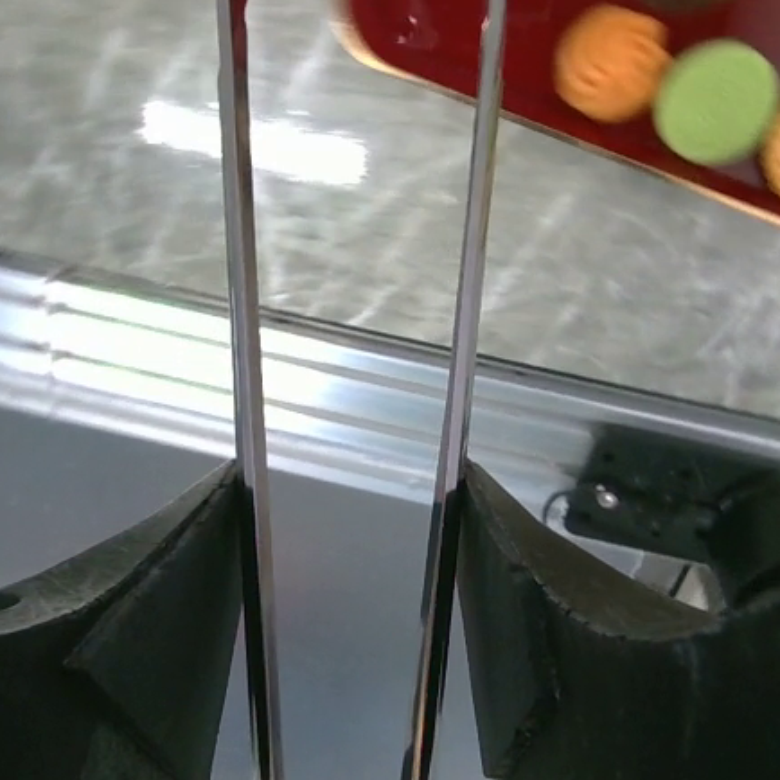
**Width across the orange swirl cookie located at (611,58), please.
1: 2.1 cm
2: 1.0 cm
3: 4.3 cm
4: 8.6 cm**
3

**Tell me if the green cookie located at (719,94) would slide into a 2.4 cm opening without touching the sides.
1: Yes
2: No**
2

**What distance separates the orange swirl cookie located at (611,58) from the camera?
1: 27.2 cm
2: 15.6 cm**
1

